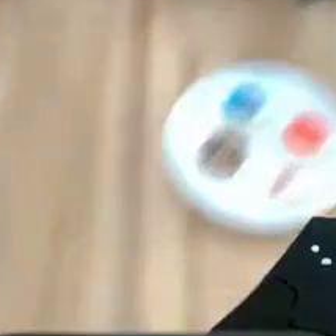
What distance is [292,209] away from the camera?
1.615ft

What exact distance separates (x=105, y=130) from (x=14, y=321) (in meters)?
0.200

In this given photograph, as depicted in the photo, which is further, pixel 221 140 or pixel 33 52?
pixel 33 52

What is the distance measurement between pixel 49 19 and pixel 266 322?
636mm

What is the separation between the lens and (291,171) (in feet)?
1.699

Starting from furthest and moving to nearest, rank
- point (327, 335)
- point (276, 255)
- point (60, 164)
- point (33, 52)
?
point (33, 52) → point (60, 164) → point (276, 255) → point (327, 335)

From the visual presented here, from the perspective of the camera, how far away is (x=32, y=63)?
0.604 m

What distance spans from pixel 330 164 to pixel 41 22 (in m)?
0.379

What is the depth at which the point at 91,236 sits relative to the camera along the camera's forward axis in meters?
0.484

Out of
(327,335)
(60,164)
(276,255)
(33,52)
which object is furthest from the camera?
(33,52)

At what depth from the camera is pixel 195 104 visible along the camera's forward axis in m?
0.551

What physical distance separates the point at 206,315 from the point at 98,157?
191mm

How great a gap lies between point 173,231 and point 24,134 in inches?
7.20

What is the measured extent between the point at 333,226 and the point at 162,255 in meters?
0.387

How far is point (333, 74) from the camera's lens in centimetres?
60.7

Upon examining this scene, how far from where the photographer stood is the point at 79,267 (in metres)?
0.468

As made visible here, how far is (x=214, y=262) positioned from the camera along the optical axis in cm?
46.7

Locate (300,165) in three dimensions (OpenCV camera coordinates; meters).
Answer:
(0.138, -0.002, 0.515)

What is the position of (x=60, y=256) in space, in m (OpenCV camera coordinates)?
(-0.088, 0.076, 0.474)

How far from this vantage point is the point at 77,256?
0.473 m

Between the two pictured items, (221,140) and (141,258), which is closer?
(141,258)

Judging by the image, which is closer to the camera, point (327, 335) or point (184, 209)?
point (327, 335)

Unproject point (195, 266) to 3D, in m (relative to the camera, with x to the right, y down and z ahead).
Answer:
(0.027, 0.088, 0.466)
